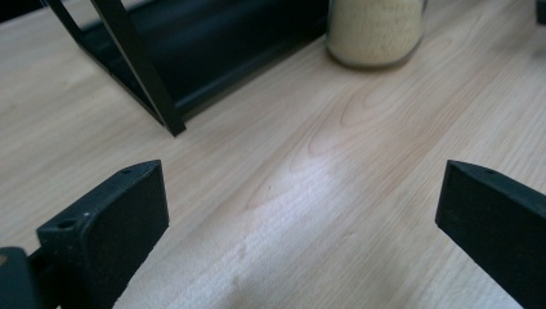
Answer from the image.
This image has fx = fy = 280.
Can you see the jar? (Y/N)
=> Y.
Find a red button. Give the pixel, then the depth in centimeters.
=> No red button visible.
